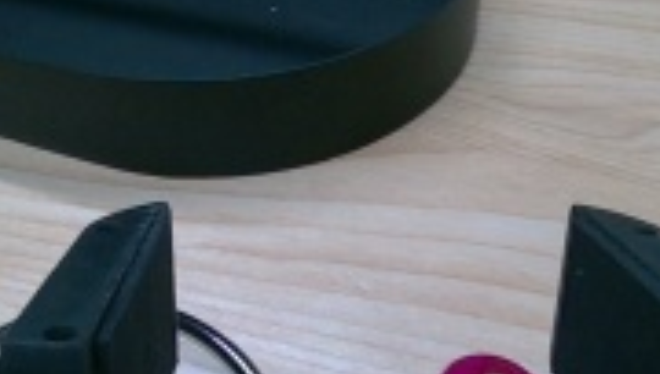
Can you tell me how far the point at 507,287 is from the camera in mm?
175

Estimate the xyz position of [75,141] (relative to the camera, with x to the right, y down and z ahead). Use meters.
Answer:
(-0.066, -0.012, 0.204)

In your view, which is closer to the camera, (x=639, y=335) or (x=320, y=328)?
(x=639, y=335)

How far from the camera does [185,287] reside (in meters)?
0.18

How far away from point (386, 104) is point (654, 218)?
0.07m

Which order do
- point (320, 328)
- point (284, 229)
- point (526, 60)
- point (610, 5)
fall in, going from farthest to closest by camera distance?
point (610, 5), point (526, 60), point (284, 229), point (320, 328)

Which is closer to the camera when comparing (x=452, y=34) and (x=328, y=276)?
(x=328, y=276)

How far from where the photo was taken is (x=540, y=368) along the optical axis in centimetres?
16.0

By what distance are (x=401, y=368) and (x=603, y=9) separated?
0.15 meters

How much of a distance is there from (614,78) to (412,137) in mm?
64

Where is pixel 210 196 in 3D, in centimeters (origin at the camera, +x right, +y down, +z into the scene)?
(-3.0, 0.2, 19.8)

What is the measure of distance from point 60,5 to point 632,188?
0.619 ft

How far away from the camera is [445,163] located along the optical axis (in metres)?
0.20

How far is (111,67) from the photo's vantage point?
0.784 ft

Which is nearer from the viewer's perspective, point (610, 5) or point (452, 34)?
point (452, 34)

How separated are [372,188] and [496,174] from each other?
0.03 m

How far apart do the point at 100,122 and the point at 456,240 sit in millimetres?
91

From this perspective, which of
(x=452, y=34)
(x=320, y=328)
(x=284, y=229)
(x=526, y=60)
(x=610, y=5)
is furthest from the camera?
(x=610, y=5)

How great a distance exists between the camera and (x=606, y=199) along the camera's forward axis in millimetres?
194

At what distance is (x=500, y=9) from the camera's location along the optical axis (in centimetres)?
25.9

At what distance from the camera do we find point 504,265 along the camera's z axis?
179 mm

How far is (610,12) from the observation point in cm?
25.4

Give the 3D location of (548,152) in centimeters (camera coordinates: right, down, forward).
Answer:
(5.6, -0.9, 20.7)
